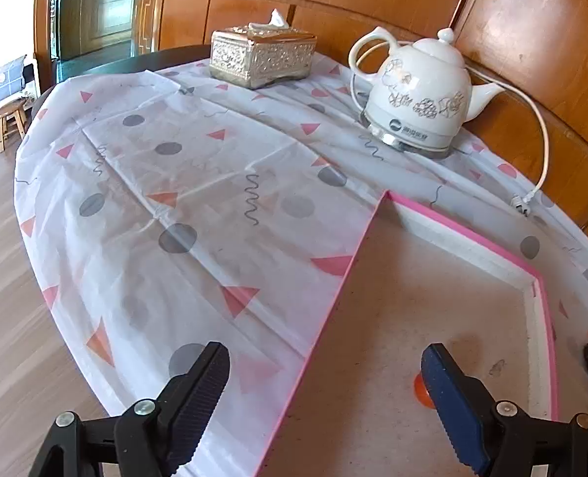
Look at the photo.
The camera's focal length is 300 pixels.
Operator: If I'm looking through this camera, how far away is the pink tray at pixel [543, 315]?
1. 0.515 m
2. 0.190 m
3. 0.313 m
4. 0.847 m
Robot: 2
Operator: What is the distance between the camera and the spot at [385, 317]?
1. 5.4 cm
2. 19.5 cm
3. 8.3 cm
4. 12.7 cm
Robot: 2
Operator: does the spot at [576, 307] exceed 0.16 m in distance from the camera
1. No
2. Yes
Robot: 2
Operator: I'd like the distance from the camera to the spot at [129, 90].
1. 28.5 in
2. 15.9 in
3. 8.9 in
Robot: 2
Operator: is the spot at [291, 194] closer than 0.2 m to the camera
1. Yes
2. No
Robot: 2
